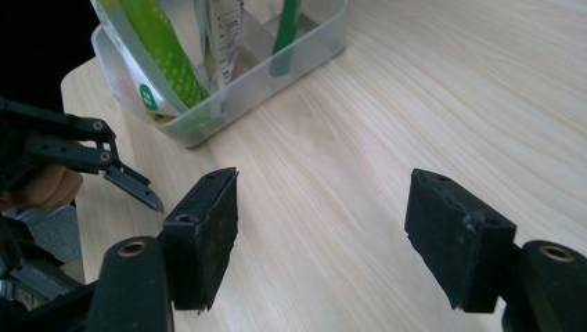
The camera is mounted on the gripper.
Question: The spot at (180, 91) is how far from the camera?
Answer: approx. 0.261 m

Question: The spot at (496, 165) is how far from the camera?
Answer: approx. 0.226 m

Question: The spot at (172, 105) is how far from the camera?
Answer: approx. 0.259 m

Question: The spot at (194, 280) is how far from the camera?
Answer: approx. 0.070 m

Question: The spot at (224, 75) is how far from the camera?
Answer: approx. 0.282 m

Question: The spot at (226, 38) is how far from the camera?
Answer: approx. 0.280 m

